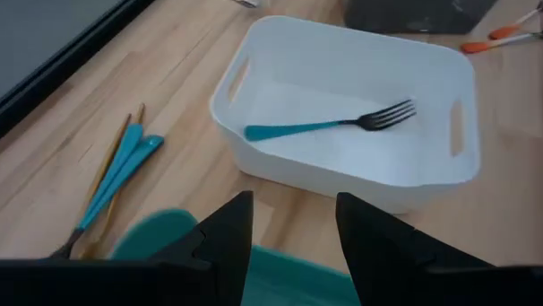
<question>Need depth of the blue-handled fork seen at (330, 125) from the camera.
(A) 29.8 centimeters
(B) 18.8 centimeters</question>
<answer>A</answer>
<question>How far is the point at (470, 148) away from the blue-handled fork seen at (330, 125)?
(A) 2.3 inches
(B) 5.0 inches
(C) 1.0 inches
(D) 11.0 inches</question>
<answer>B</answer>
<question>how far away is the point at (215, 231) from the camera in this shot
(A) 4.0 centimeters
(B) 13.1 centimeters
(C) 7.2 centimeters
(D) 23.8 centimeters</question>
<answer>C</answer>
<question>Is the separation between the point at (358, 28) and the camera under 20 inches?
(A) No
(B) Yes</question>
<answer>B</answer>
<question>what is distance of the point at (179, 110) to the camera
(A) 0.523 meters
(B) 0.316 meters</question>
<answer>B</answer>
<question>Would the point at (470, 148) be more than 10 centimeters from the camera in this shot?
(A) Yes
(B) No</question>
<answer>A</answer>
